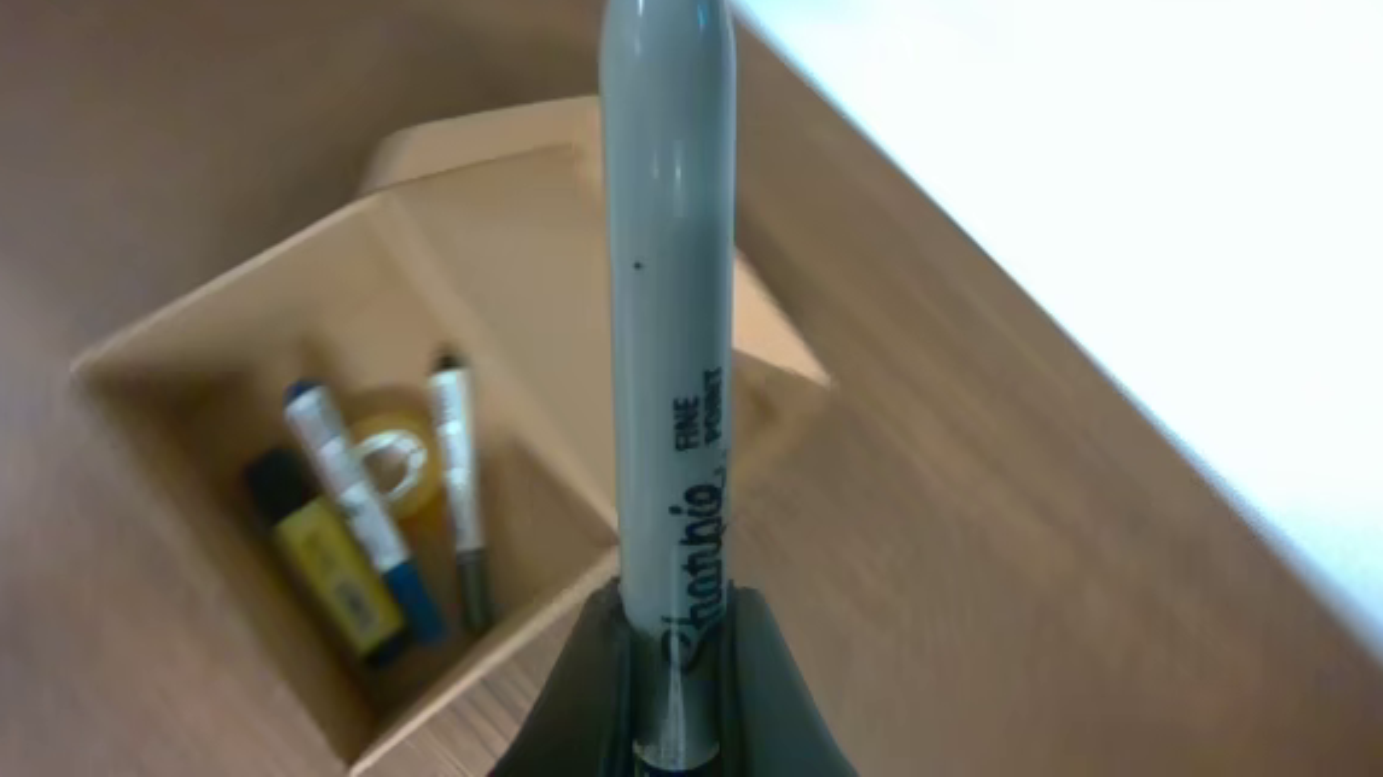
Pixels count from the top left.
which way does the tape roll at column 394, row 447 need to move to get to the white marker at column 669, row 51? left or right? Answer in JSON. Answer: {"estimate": "right"}
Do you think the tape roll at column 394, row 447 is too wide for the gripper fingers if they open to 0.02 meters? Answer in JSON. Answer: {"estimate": true}
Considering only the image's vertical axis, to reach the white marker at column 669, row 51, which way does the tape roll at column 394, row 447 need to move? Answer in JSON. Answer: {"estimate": "up"}
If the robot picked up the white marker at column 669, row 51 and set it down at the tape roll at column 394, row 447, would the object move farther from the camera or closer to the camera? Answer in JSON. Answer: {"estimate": "farther"}
